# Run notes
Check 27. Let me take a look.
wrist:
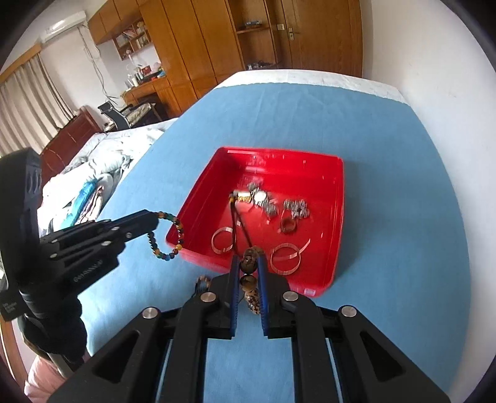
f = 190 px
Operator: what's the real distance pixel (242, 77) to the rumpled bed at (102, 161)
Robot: 118.6cm
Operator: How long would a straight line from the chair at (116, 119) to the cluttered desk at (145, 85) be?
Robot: 82.2cm
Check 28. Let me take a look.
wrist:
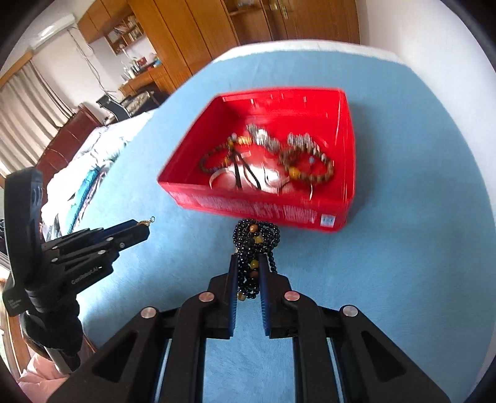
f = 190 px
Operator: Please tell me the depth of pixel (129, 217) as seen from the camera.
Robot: 32.6cm
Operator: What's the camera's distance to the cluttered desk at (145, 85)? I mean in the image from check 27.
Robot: 211.2cm
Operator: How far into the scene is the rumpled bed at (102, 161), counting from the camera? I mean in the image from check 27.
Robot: 112.2cm
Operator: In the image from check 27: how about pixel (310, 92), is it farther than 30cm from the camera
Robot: Yes
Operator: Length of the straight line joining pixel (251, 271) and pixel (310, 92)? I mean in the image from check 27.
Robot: 78.3cm
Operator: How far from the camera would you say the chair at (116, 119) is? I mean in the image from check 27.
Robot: 178.9cm
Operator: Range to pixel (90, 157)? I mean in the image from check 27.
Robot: 165.9cm
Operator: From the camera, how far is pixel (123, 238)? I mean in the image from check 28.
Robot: 15.3cm
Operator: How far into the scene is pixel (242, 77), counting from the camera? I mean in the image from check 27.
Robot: 88.5cm
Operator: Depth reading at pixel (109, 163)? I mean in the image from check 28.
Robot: 107.7cm
